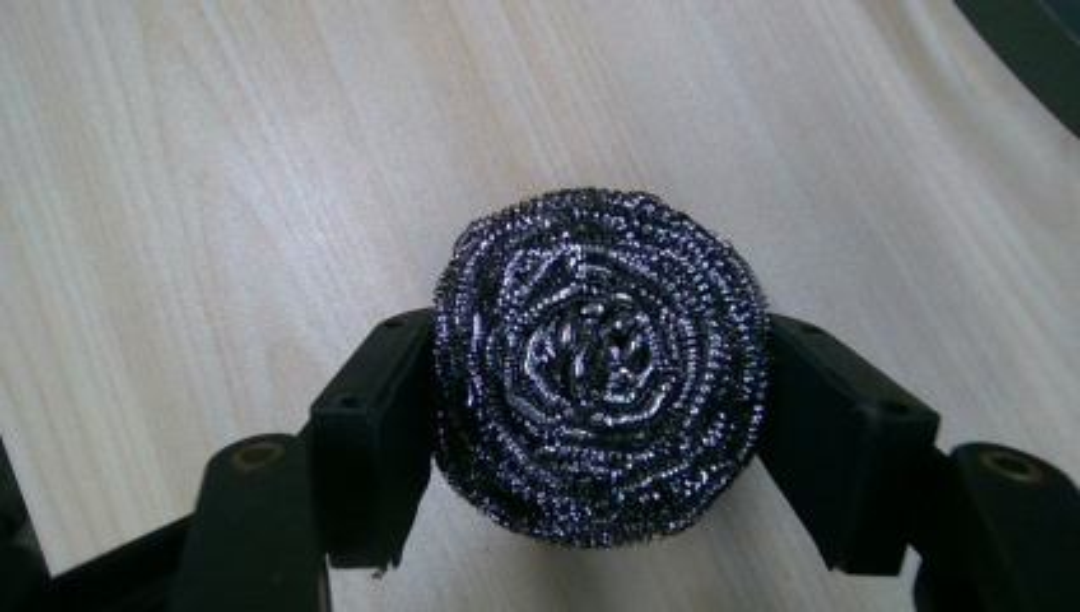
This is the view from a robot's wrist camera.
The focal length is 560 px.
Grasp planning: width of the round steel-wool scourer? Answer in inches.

2 inches.

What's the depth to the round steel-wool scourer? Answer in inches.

3 inches.

